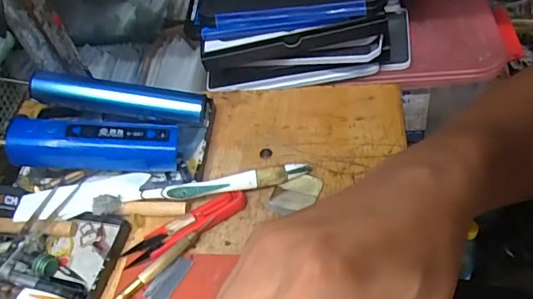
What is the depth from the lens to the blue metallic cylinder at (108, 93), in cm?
41.9
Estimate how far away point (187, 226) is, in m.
0.35
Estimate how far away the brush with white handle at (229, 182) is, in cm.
36.5
